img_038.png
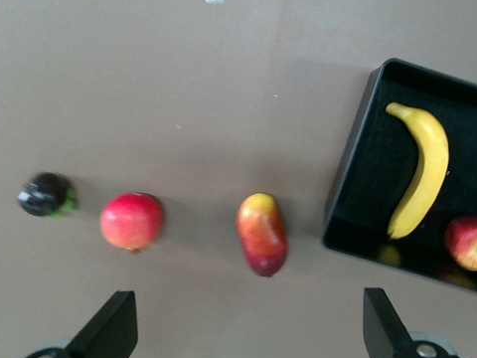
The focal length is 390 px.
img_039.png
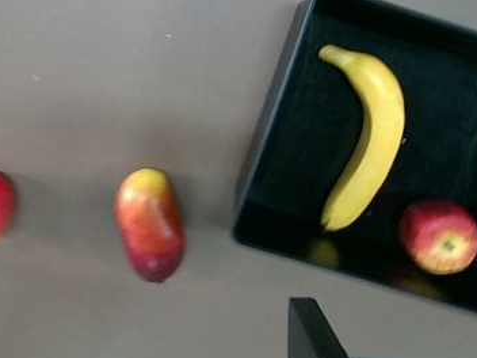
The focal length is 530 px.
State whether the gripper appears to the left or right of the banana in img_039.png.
left
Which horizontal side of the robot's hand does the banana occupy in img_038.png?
right
